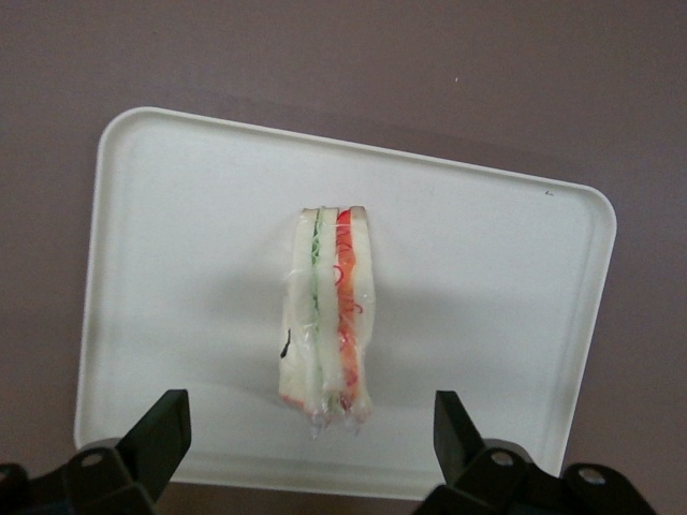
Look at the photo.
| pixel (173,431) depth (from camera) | 5in. |
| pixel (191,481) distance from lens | 12in. |
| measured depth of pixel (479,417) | 13in. |
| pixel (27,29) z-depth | 11in. |
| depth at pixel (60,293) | 12in. |
